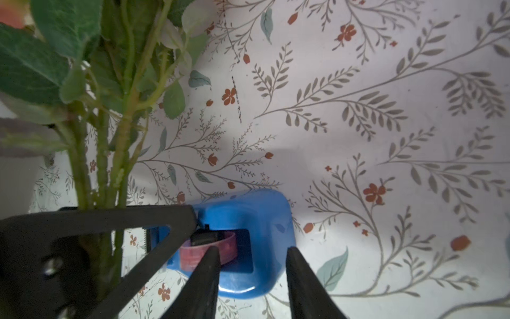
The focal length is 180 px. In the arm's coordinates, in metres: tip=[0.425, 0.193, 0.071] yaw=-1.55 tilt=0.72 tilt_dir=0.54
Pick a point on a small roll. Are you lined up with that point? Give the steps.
Small roll: at (227, 250)
Where the gripper would land if lowered vertically: (258, 254)
Offset right in the image ≈ -0.021 m
Offset up in the image ≈ -0.003 m
Image right, in the arm's axes = (cos(yaw), sin(yaw)) = (cos(-1.55), sin(-1.55)) = (0.021, -1.000)
Image up, in the arm's axes = (-sin(yaw), cos(yaw)) = (1.000, 0.021)
Move = offset right · image right + offset up · image up = -0.021 · (0.021, -1.000) + (-0.003) · (1.000, 0.021) = (-0.003, 0.021) m
New position = tip + move = (0.425, 0.193) + (-0.003, 0.021) = (0.422, 0.214) m
Distance to move = √((-0.003)² + 0.021²) = 0.021 m
Lined up (within 0.02 m)? 0.021 ≥ 0.02, so no
